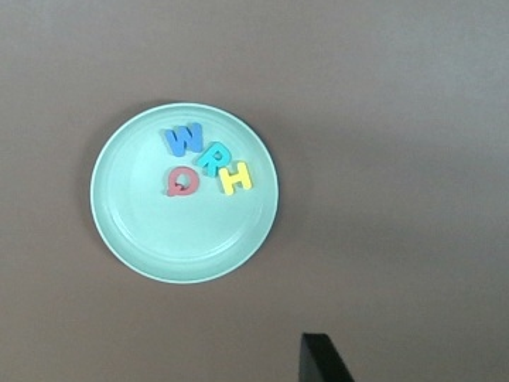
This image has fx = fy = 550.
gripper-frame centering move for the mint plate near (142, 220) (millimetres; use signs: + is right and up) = [-26, -51]
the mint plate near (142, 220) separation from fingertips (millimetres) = 445
